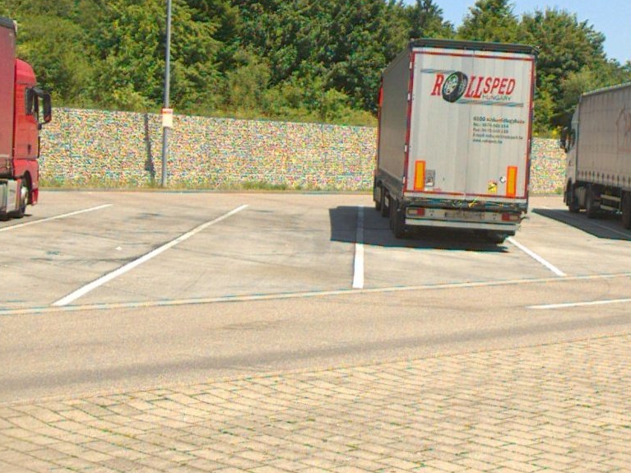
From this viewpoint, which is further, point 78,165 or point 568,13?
point 568,13

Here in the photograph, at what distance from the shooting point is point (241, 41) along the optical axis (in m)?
56.2

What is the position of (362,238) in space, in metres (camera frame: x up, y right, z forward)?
(-0.03, 1.01, 28.70)

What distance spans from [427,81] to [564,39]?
46.4 metres

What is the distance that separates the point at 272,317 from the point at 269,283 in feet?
14.4

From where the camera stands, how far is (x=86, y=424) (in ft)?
24.4

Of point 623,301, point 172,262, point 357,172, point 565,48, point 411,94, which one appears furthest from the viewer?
point 565,48

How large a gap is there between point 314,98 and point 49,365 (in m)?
48.1

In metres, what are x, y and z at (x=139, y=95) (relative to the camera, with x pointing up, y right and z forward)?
(5.05, -6.61, 50.17)

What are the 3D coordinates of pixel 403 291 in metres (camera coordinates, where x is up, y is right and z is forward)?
(-0.73, 1.23, 18.50)

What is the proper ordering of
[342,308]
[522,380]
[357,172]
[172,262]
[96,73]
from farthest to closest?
[357,172]
[96,73]
[172,262]
[342,308]
[522,380]

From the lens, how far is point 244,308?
15645 millimetres

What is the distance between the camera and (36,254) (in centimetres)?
2172

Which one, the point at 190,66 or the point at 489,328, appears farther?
the point at 190,66

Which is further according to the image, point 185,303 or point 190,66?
point 190,66

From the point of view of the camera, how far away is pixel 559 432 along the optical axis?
7650 mm

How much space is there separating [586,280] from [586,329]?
7875mm

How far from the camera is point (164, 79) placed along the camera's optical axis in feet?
171

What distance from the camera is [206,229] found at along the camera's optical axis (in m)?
29.0

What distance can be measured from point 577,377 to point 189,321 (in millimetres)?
5605

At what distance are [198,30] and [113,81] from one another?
4817 mm

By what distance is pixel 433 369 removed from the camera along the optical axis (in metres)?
9.62

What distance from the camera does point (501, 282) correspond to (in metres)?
20.3
